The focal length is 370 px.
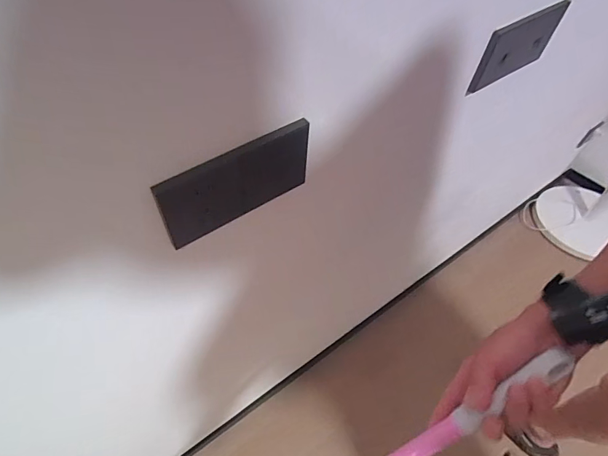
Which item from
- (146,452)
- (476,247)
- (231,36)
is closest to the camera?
(231,36)

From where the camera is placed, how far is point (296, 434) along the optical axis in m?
1.11

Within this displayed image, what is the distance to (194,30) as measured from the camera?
31.3 cm

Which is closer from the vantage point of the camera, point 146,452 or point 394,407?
point 146,452

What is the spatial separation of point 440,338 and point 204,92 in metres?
1.18

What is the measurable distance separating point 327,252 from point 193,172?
0.70 m

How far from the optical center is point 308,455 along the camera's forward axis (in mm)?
1094

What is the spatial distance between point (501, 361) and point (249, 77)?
40.5 centimetres

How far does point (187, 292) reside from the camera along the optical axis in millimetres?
927

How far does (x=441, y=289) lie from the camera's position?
1.43 meters

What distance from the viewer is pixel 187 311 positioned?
0.97 meters

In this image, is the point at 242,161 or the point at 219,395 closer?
the point at 242,161

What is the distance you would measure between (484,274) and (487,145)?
77.8cm

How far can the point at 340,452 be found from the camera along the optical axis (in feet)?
3.63

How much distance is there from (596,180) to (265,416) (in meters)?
1.60

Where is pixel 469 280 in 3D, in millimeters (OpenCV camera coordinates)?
(618, 199, 1486)

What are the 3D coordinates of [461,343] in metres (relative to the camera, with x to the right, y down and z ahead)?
(0.510, 0.381, 1.286)

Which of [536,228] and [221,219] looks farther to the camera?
[536,228]

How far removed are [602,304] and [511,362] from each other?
0.333ft

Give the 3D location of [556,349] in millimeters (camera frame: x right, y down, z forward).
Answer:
(253, 123, 405)

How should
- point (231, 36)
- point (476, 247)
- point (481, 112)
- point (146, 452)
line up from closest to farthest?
point (231, 36) < point (481, 112) < point (146, 452) < point (476, 247)

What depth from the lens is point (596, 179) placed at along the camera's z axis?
5.434 feet

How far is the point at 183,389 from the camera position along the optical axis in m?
1.02
